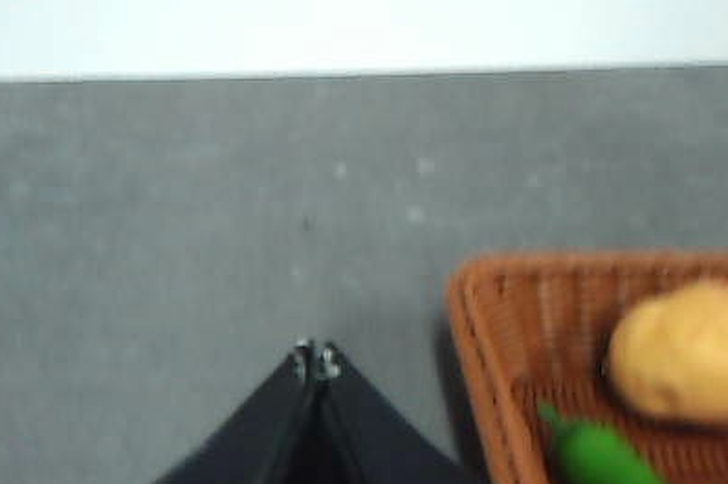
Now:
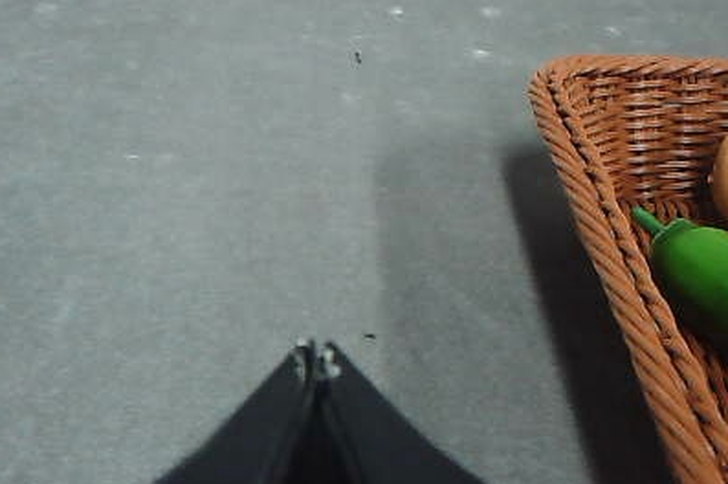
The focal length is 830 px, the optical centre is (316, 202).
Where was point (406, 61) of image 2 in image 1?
[349, 228]
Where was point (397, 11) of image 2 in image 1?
[341, 171]
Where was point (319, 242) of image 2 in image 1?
hidden
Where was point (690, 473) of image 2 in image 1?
out of view
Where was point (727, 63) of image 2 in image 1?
[615, 260]
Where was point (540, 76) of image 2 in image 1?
[453, 278]
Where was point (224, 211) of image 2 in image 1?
[186, 408]
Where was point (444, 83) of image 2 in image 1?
[383, 251]
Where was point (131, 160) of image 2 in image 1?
[101, 356]
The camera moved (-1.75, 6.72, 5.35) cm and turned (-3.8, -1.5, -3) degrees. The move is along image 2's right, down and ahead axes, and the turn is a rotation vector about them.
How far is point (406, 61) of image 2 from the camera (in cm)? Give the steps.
Same point in image 1: (349, 228)
Lens distortion: small
With the camera's turn undone = (349, 228) rotated by (3.8, 1.5, 3) degrees = (371, 175)
Shift in y = 175 - 61 = 114 px
Pixels from centre = 175 - 202 = -27 px
Depth = (focal length * move down - pixels from centre * move ahead) / shift = (830 * 6.72 - (-27) * 5.35) / 114 = (5577.6 - (-144.45)) / 114 = 5722.05 / 114 = 50.2 cm
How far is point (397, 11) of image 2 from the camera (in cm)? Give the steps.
Same point in image 1: (341, 171)
Lens distortion: small
With the camera's turn undone = (341, 171) rotated by (3.8, 1.5, 3) degrees = (366, 118)
Shift in y = 118 - 11 = 107 px
Pixels from centre = 118 - 202 = -84 px
Depth = (focal length * move down - pixels from centre * move ahead) / shift = (830 * 6.72 - (-84) * 5.35) / 107 = (5577.6 - (-449.4)) / 107 = 6027 / 107 = 56.3 cm
